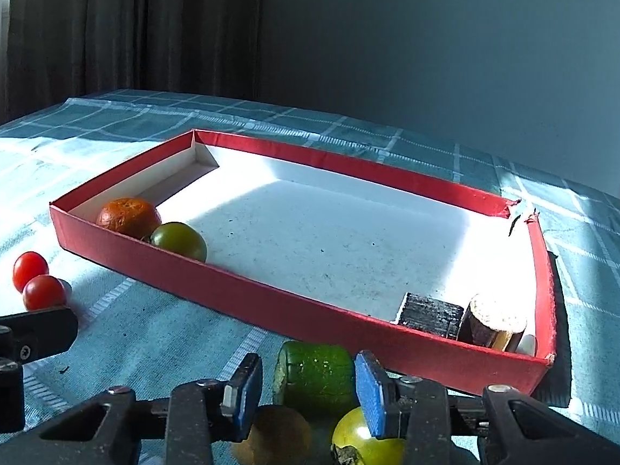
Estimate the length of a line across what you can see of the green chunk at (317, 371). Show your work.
Actual size ≈ 3.1 cm
Endpoints: (313, 417), (321, 344)
Size in the image = √((321 − 313)² + (417 − 344)²) = 73 px
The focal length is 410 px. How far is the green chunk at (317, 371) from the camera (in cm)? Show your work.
Depth = focal length × actual size / size in the image = 410 × 3.1 / 73 = 17.4 cm
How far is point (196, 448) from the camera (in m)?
0.067
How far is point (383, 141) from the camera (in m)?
0.534
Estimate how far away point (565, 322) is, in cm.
24.0
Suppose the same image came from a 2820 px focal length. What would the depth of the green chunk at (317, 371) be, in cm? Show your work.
Depth = focal length × actual size / size in the image = 2820 × 3.1 / 73 = 119.8 cm
